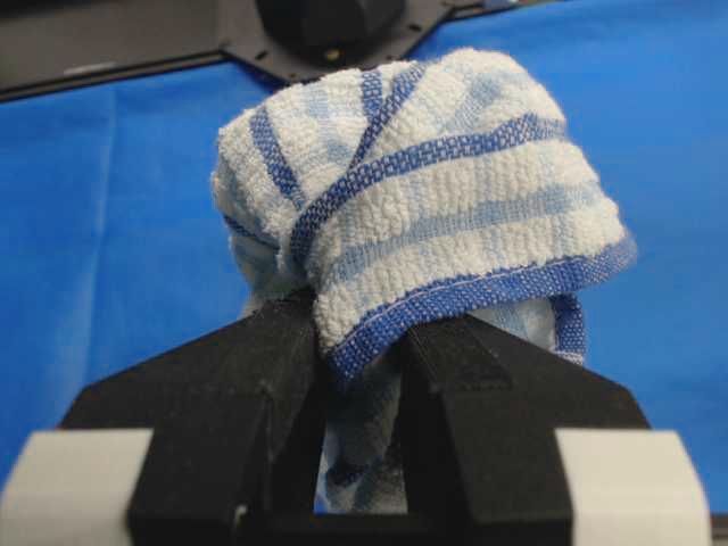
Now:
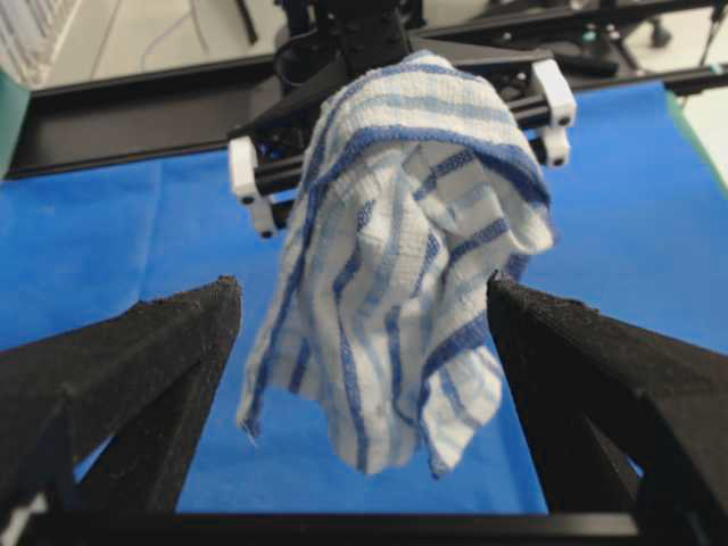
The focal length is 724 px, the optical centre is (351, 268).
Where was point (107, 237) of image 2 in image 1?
[55, 191]
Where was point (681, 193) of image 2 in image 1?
out of view
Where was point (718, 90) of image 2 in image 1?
out of view
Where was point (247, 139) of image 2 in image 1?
moved
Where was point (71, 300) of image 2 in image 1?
[17, 277]
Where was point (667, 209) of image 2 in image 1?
out of view
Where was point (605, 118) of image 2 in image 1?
[657, 22]
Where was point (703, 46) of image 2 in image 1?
out of view
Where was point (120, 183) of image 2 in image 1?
[66, 117]
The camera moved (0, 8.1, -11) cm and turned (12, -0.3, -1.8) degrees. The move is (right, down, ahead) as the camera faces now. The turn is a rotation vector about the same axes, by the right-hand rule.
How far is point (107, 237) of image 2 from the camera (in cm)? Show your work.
Same point in image 1: (55, 191)
Lens distortion: small
With the camera's turn undone = (55, 191) rotated by (-12, 0.3, 1.8) degrees = (60, 334)
Shift in y = 334 − 237 = 97 px
Pixels from centre = 334 − 268 = 66 px
Depth = (focal length × move down − pixels from centre × move ahead) / shift = (724 × 8.1 − 66 × (-11)) / 97 = (5864.4 − (-726)) / 97 = 6590.4 / 97 = 67.9 cm
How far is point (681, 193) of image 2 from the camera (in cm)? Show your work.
Same point in image 1: out of view, so can't triangulate
Depth by eye ≈ 61.2 cm
